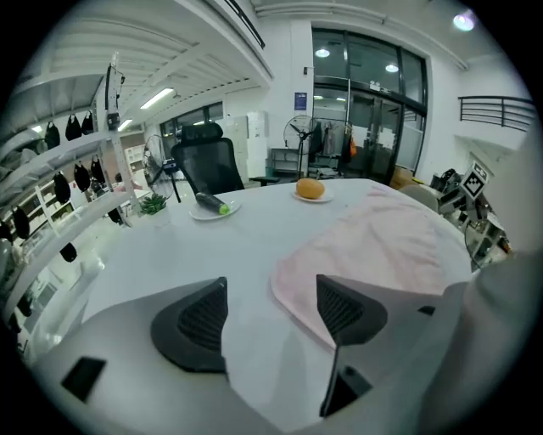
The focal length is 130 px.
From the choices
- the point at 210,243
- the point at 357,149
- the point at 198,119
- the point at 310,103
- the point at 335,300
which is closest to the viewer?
the point at 335,300

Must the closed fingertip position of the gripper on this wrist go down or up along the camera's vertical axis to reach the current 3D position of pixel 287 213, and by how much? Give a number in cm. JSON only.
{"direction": "up", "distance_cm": 6.1}

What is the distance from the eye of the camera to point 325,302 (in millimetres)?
75

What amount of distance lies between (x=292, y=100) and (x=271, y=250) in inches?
145.07

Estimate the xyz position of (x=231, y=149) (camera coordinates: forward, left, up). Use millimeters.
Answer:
(1031, 362, 592)

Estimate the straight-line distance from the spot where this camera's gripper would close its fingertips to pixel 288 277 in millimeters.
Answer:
86

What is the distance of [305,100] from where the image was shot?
2395mm

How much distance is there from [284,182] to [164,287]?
292.9cm

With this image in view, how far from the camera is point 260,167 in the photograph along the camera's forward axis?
3106mm

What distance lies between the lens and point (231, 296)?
0.16 m

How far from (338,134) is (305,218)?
3.58 m

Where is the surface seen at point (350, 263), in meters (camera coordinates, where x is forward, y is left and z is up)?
(0.198, -0.139, -0.083)

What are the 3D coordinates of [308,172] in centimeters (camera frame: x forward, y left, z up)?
(333.1, -99.5, 120.0)

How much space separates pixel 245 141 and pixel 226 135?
59.0 cm

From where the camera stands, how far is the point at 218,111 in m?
3.14

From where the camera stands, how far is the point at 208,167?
91.4 cm

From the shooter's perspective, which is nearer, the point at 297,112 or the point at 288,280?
the point at 288,280

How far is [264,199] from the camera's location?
0.41 metres

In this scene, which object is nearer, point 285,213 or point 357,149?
point 285,213

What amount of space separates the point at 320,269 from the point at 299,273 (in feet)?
0.12

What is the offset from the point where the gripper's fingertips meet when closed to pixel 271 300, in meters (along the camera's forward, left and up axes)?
(0.045, 0.008, -0.060)

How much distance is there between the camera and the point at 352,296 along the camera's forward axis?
53 mm

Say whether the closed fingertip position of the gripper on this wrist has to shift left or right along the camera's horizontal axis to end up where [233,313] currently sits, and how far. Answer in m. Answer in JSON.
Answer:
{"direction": "left", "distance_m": 0.057}

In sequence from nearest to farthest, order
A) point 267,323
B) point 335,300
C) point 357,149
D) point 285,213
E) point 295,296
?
1. point 335,300
2. point 267,323
3. point 295,296
4. point 285,213
5. point 357,149

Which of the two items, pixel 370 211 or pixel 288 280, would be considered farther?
pixel 370 211

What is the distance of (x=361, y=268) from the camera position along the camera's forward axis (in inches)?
7.33

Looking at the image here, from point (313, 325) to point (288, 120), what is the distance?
11.976 feet
